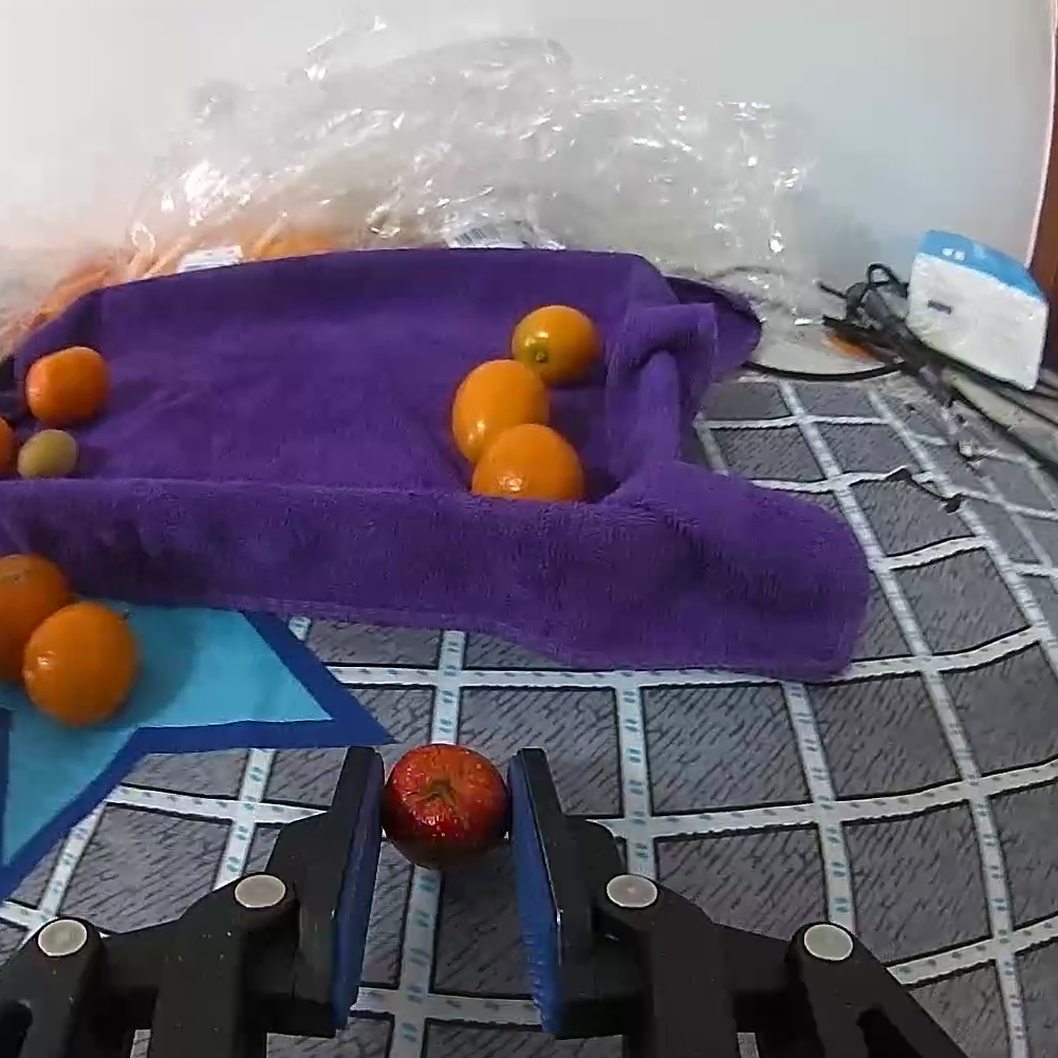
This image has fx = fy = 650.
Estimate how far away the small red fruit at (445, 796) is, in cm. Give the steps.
Physical span ≈ 2.2 cm
Opposite edges: (445, 744), (445, 868)
Span in the image = 868 - 744 = 124 px
Distance from the camera = focal length × physical span / span in the image = 650 × 2.2 / 124 = 11.5 cm
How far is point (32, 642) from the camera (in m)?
0.148
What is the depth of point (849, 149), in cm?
31.4
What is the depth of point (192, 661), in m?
0.170
